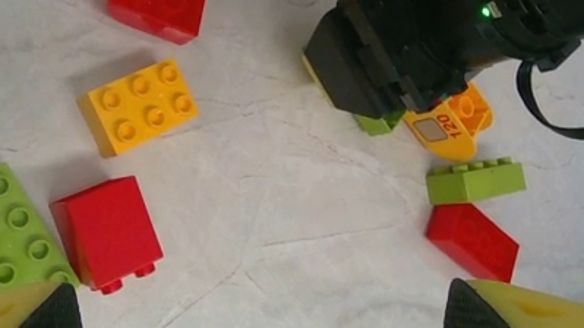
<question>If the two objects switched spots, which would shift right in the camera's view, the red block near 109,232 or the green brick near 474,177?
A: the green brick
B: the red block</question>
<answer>B</answer>
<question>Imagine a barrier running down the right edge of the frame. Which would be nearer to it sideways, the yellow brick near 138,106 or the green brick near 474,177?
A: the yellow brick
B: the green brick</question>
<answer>B</answer>
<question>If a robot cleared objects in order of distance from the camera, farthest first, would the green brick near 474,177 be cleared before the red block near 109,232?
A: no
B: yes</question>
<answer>B</answer>
